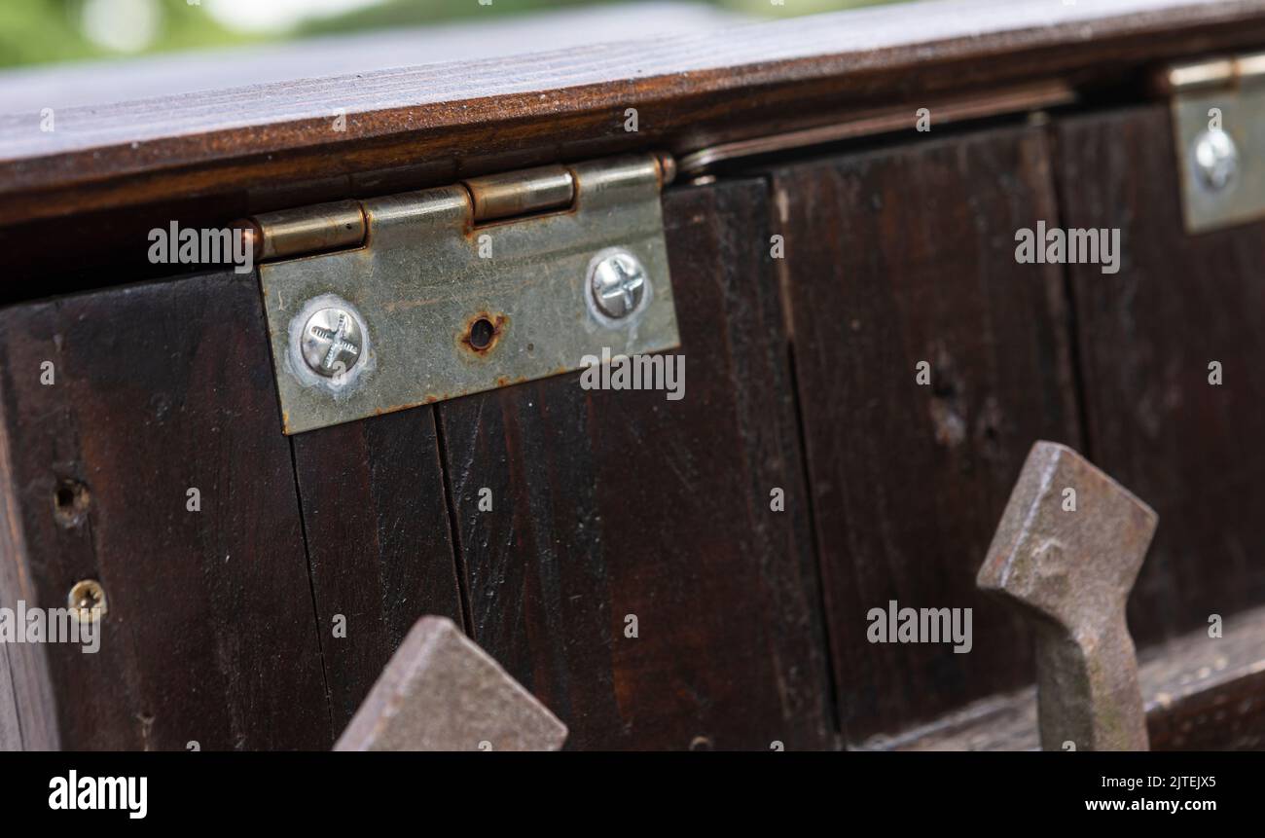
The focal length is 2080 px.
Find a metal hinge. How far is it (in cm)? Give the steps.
Position in the image: (464, 287)
Endpoints: (271, 329), (662, 242)
Size in the image = sqrt((662 - 271)^2 + (329 - 242)^2) = 401 px
Physical size ≈ 6.1 cm
Distance = focal length * physical size / size in the image = 2080 * 6.1 / 401 = 31.6 cm
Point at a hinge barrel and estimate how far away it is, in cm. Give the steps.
Position in the image: (522, 193)
Endpoints: (471, 200), (574, 184)
Size in the image = sqrt((574 - 471)^2 + (200 - 184)^2) = 104 px
Physical size ≈ 1.6 cm
Distance = focal length * physical size / size in the image = 2080 * 1.6 / 104 = 32.0 cm
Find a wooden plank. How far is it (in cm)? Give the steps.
Position in the image: (905, 436)
Endpoints: (905, 724), (930, 142)
Size in the image = sqrt((930 - 905)^2 + (724 - 142)^2) = 583 px
Physical size ≈ 10.2 cm
Distance = focal length * physical size / size in the image = 2080 * 10.2 / 583 = 36.4 cm
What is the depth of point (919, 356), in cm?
36.4
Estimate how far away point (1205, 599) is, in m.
0.398
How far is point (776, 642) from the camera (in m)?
0.351
